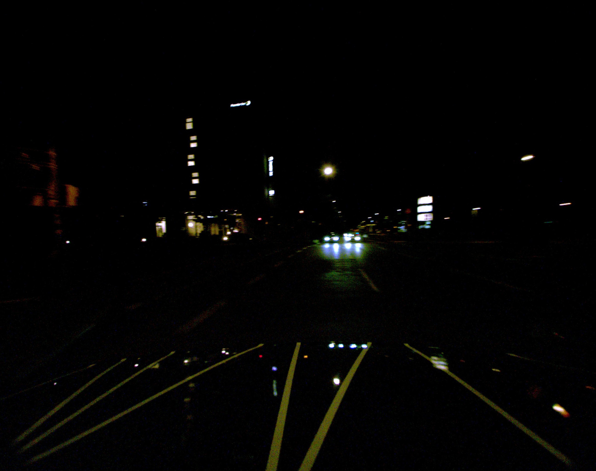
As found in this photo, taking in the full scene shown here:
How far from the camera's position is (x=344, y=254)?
47.8 feet

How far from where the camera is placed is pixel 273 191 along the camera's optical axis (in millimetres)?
32598

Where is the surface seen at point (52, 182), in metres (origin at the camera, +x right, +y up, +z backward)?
(-6.18, 1.38, -5.25)

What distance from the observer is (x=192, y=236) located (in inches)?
1122

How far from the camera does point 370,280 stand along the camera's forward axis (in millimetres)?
6835

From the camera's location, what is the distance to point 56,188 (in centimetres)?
532

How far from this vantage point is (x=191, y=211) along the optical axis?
98.7ft

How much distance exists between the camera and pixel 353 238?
3176cm

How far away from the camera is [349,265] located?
9922 mm

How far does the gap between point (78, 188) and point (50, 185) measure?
92.7 feet

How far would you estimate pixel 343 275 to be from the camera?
25.5 feet

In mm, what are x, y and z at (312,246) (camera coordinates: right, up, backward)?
(1476, -980, -23053)

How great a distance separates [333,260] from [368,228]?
4819cm

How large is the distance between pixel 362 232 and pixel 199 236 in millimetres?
56020

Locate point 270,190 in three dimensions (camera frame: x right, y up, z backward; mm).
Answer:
(-4650, 7581, -33426)
